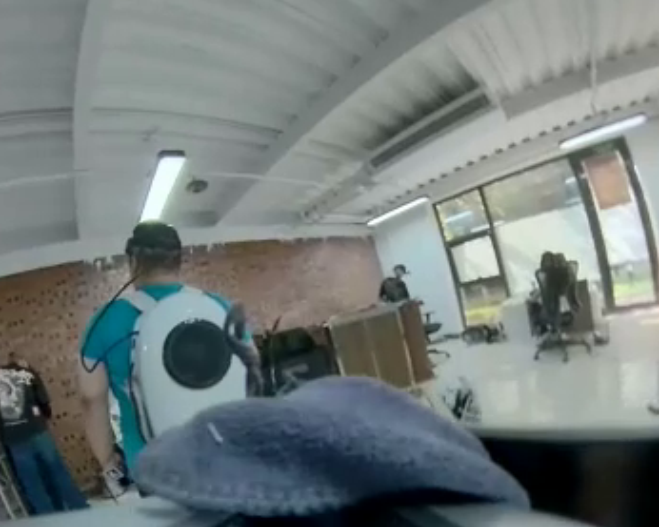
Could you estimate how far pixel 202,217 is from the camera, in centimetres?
Roughly 372.1 cm

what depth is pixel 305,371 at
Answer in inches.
Roughly 61.4 in

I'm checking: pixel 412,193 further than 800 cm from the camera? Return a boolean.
False

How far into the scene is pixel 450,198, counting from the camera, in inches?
Roughly 204.1 in

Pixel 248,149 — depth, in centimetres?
Roughly 276.4 cm

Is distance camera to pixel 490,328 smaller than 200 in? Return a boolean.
True

